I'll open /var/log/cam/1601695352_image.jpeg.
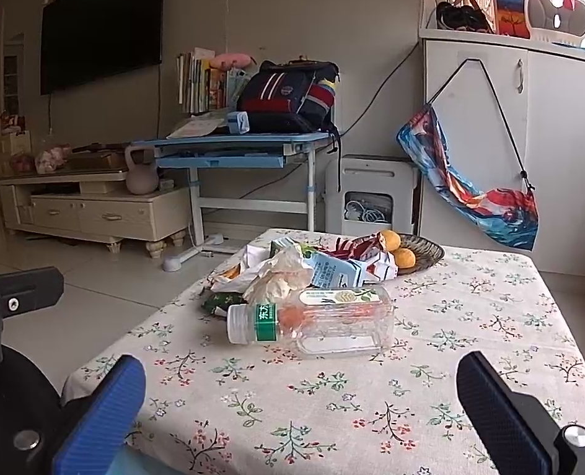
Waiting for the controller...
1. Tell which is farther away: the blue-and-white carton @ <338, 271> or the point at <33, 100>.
the point at <33, 100>
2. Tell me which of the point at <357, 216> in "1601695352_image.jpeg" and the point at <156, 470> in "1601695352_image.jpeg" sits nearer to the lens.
the point at <156, 470> in "1601695352_image.jpeg"
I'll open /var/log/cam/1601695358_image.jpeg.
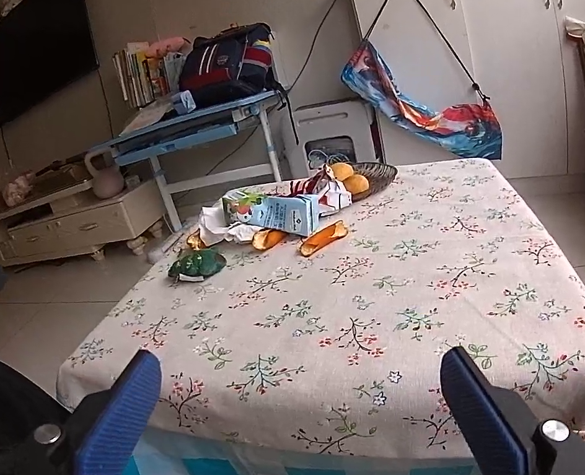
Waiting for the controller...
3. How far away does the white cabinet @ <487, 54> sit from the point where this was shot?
117.0 cm
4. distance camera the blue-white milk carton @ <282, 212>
47.4 cm
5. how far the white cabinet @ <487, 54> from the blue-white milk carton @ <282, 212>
120.8 cm
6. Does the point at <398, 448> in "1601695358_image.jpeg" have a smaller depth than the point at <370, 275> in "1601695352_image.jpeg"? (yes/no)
yes
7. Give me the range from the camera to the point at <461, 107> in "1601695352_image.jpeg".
124.9 cm
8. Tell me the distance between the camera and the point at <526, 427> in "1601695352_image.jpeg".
6.8 cm
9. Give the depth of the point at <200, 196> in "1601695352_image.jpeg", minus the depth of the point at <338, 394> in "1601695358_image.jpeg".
155.6 cm
